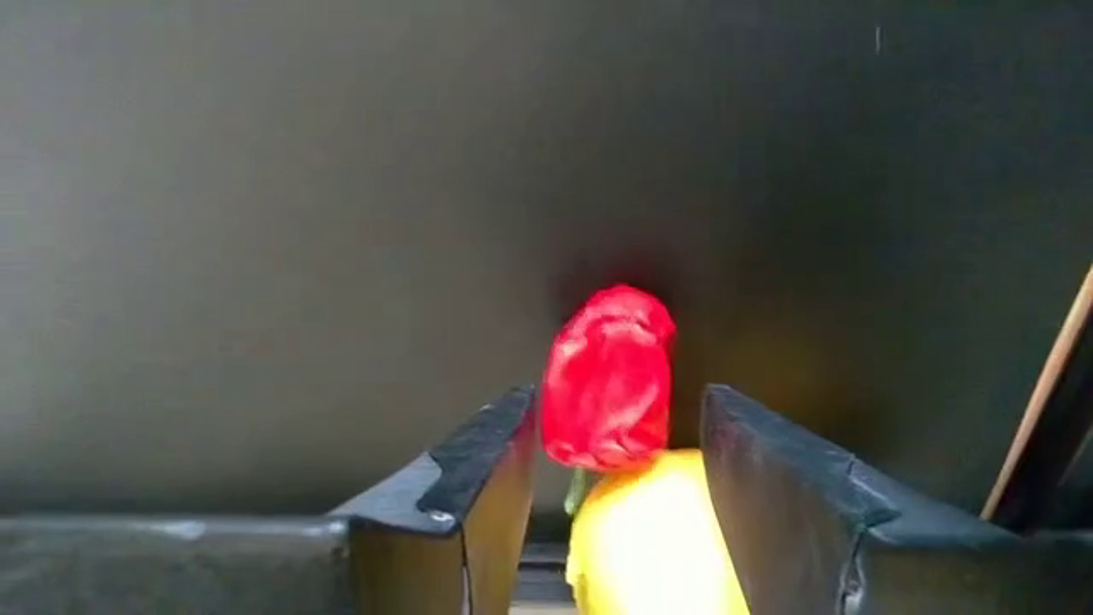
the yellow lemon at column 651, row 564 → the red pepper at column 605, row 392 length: 34 mm
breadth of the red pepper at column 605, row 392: 24 mm
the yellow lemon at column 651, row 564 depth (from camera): 105 mm
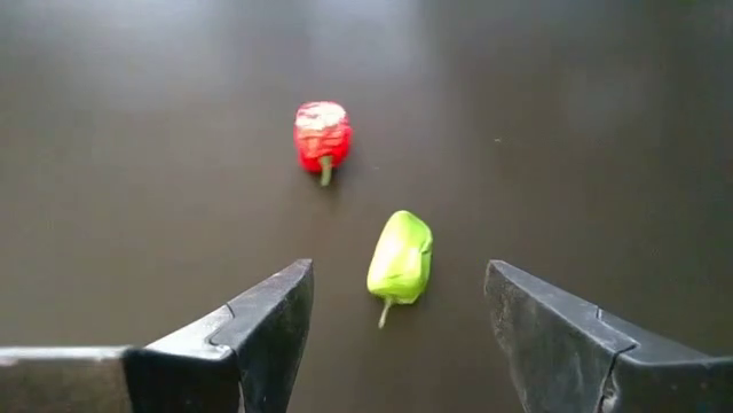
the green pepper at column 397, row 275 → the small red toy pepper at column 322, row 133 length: 73 mm
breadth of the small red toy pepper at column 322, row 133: 26 mm
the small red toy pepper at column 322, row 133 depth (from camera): 171 mm
